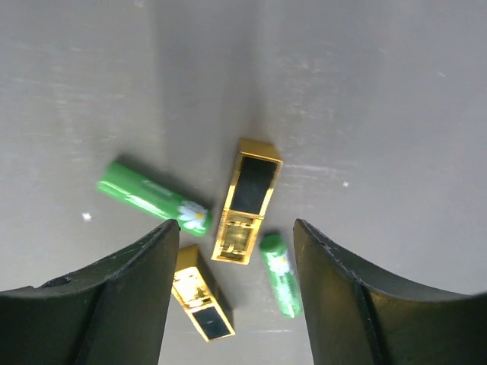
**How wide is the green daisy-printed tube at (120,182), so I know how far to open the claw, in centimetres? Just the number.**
1.7

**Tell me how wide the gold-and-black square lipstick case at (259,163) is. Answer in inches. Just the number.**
0.9

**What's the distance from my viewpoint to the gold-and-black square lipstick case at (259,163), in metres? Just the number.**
0.160

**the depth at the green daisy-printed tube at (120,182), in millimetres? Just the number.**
167

